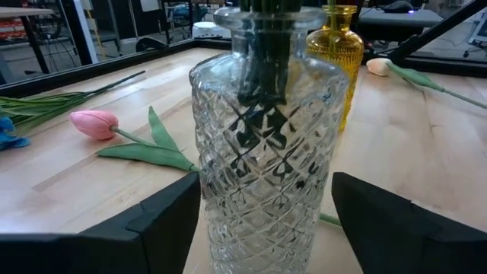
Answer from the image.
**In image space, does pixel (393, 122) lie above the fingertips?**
Yes

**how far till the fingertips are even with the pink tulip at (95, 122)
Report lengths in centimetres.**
~14.8cm

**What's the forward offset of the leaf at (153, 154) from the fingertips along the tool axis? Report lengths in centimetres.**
~11.6cm

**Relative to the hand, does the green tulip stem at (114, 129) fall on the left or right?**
Left

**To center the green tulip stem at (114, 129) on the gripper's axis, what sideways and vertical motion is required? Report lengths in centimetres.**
Left by 15.3cm; down by 2.5cm

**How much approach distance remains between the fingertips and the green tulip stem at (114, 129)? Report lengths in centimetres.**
~15.7cm

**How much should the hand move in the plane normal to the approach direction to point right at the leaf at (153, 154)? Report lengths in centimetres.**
Left by 9.7cm; down by 3.7cm

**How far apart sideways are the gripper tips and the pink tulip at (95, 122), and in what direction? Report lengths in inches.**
Left by 6.6in

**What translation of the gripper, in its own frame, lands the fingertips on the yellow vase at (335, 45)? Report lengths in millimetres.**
Right by 78mm; up by 60mm; forward by 163mm

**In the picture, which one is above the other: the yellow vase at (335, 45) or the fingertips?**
The yellow vase at (335, 45)

